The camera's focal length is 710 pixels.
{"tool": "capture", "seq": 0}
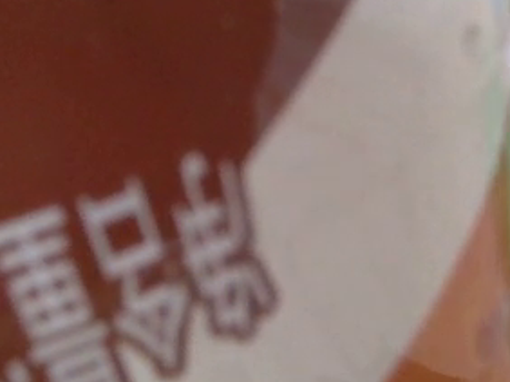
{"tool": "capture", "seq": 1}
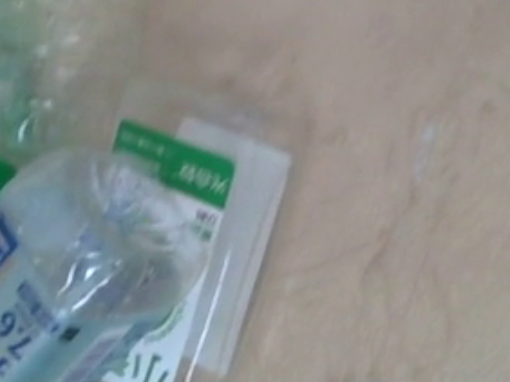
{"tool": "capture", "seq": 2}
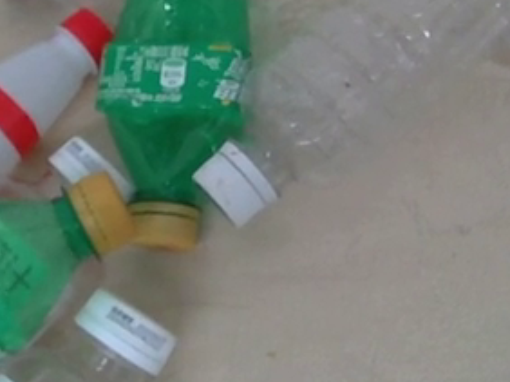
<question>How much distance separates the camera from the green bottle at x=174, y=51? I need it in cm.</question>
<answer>31.6</answer>
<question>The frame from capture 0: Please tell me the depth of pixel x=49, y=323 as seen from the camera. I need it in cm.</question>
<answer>5.1</answer>
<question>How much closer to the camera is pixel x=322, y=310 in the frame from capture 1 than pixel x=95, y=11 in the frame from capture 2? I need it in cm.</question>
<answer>10.7</answer>
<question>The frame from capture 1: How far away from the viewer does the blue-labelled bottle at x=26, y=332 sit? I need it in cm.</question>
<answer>20.4</answer>
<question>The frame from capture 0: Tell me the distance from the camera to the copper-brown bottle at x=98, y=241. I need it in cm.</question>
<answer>5.3</answer>
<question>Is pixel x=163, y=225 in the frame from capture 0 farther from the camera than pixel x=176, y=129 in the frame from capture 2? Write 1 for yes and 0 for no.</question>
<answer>0</answer>
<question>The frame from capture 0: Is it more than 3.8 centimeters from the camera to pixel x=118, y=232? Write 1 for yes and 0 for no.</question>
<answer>1</answer>
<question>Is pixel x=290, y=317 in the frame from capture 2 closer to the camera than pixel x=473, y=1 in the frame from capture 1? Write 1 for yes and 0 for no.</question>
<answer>0</answer>
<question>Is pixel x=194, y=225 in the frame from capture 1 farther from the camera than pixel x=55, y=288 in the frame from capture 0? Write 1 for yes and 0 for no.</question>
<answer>1</answer>
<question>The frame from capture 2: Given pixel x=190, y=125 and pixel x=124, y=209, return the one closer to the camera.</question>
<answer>pixel x=124, y=209</answer>
